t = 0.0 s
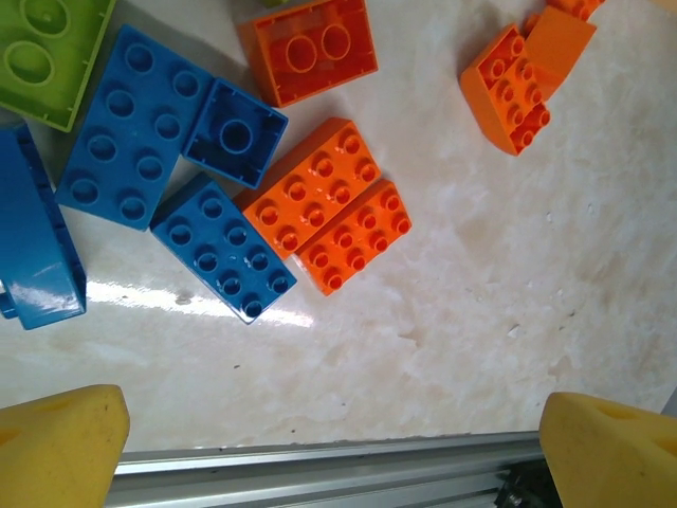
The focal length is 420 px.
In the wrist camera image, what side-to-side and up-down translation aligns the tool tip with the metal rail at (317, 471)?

Left: 1.1 cm / down: 19.2 cm.

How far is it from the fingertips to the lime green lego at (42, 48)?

13.9 cm.

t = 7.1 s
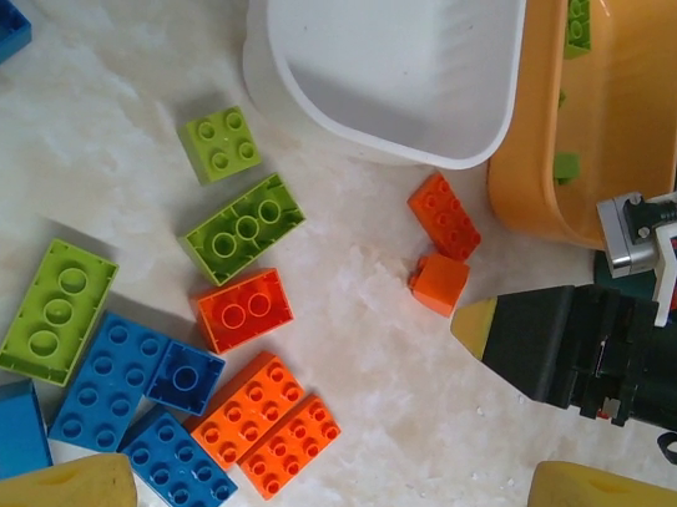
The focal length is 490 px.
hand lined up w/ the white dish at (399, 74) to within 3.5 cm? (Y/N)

N.

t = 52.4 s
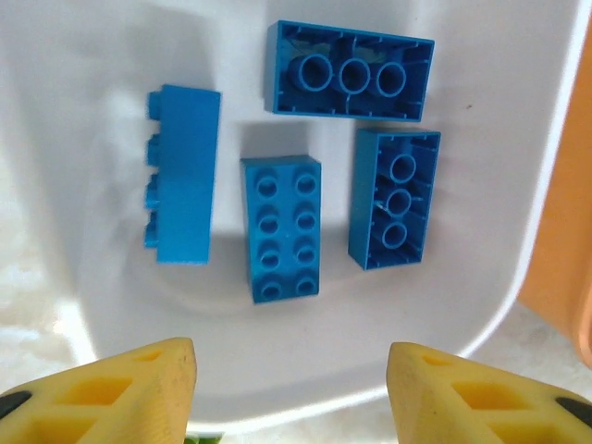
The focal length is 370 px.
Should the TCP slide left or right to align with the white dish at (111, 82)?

Left.

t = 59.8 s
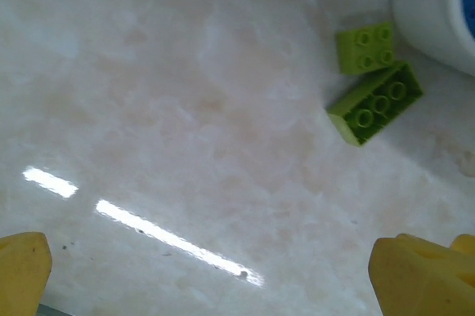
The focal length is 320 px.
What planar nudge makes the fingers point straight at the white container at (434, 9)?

Right: 13.8 cm / up: 5.5 cm.

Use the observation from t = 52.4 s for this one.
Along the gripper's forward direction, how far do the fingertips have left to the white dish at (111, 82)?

7.9 cm.

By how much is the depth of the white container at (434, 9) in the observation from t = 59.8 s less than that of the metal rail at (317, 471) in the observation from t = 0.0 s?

9.6 cm.

